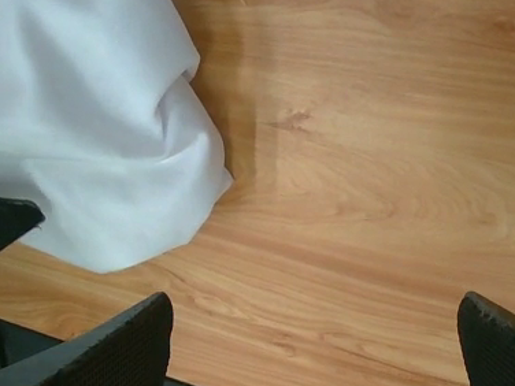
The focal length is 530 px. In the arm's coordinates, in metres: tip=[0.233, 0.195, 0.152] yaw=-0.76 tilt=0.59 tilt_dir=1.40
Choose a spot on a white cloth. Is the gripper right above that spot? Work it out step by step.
White cloth: at (44, 56)
Going straight down, the gripper lands at: (414, 176)
Offset right in the picture ≈ -0.151 m
Offset up in the picture ≈ 0.060 m
Picture right, in the arm's axes = (cos(yaw), sin(yaw)) = (cos(-0.76), sin(-0.76)) = (0.725, -0.689)
Picture up, in the arm's axes = (-sin(yaw), cos(yaw)) = (0.689, 0.725)
Move = offset right * picture right + offset up * picture up = -0.151 * (0.725, -0.689) + 0.060 * (0.689, 0.725) = (-0.068, 0.148) m
Target = tip + move = (0.233, 0.195) + (-0.068, 0.148) = (0.165, 0.343) m
Length of the move = sqrt((-0.068)^2 + 0.148^2) = 0.163 m
Lined up (within 0.02 m)? 0.163 >= 0.02, so no
